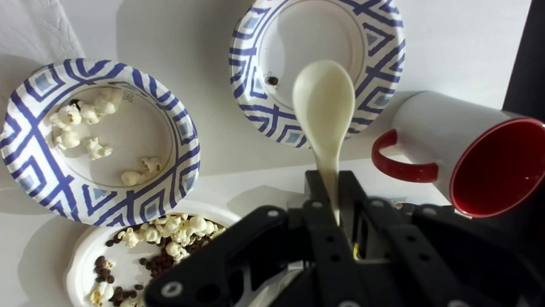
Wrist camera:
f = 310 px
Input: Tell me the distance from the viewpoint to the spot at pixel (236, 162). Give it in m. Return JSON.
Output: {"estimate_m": 0.326}
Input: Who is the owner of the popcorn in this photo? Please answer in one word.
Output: Unknown
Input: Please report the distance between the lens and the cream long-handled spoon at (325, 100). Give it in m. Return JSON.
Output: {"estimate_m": 0.175}
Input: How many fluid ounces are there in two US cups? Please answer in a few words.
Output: 16 fluid ounces
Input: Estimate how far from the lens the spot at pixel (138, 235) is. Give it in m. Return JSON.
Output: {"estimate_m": 0.330}
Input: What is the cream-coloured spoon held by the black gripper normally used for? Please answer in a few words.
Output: Scooping or stirring food
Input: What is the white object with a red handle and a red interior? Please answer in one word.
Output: Mug
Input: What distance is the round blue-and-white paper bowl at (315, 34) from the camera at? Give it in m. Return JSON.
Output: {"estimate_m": 0.279}
